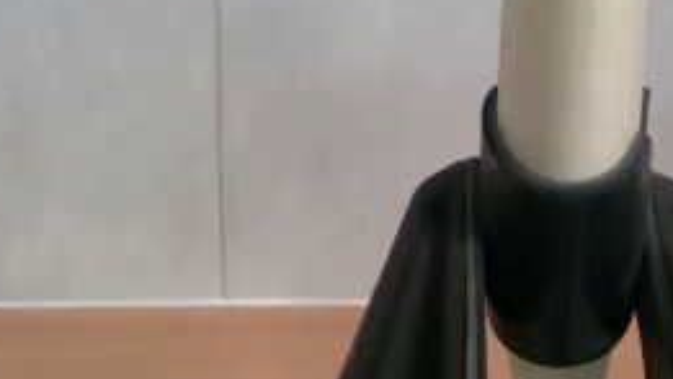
The surface at (x=153, y=259) appears at a camera distance of 743mm.
The estimated depth of the surface at (x=194, y=253) from the camera is 743mm.
The vector from the surface at (x=194, y=253) to the surface at (x=419, y=73) has a length of 250mm.
From the viewpoint of this photo, the surface at (x=419, y=73) is 657mm away.
